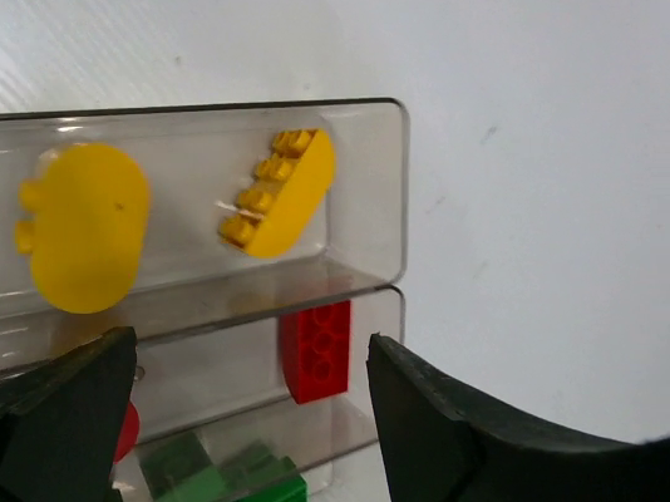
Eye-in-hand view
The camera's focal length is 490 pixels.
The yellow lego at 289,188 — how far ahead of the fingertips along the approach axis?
0.088 m.
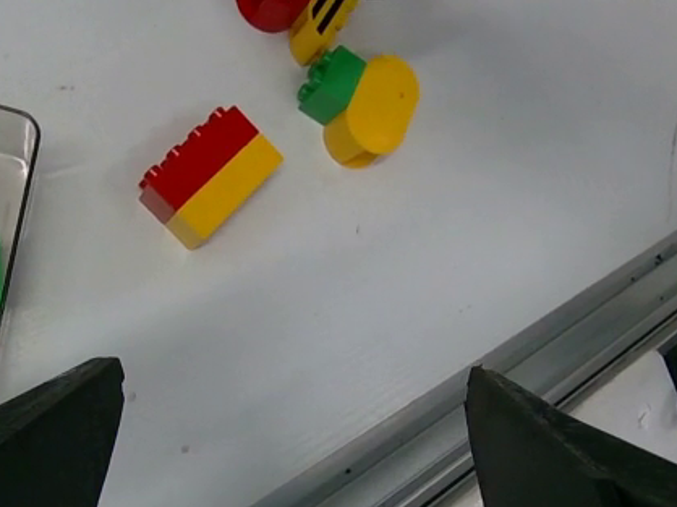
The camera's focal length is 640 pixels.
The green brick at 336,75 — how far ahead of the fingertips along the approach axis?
0.243 m.
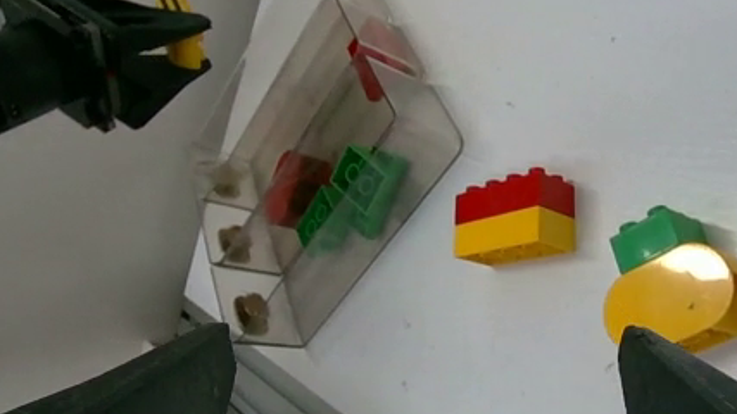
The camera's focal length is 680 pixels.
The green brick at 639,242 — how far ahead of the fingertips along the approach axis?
0.119 m.
